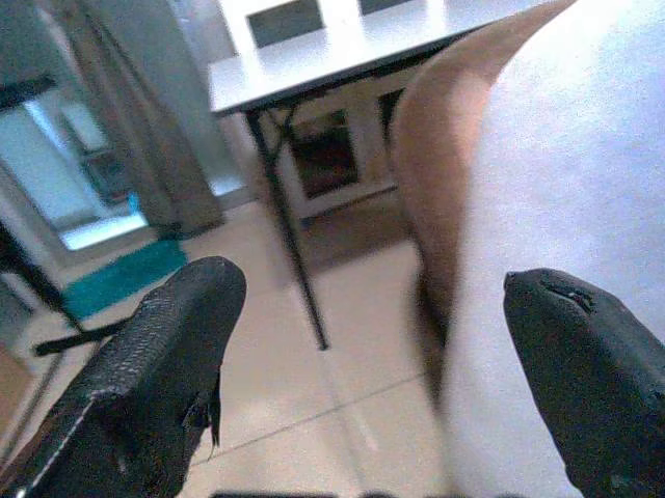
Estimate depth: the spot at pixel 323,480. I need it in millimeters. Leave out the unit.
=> 864
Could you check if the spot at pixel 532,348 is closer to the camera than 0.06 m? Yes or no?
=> No.
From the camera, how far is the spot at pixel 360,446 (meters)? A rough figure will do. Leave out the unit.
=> 0.90
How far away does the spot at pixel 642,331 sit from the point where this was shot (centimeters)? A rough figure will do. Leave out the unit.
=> 7
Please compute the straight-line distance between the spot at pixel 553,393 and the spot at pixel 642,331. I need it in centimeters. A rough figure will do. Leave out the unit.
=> 2
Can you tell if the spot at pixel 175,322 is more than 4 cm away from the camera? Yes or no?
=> Yes.
